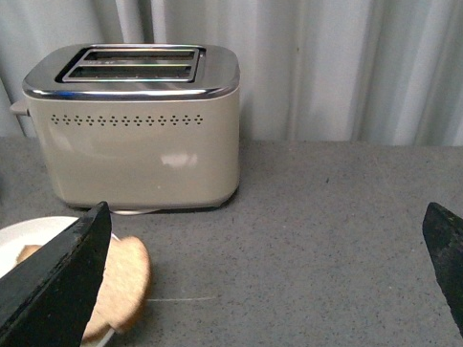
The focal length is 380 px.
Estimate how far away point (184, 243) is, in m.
0.463
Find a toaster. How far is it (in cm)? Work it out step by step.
Pixel: (135, 121)
Edges: (34, 127), (238, 127)
Span in the image = 238 - 34 = 204 px
Physical span ~ 23.7 cm
Depth = focal length * physical span / span in the image = 380 * 23.7 / 204 = 44.1 cm
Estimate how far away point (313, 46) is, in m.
0.623
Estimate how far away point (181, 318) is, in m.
0.377
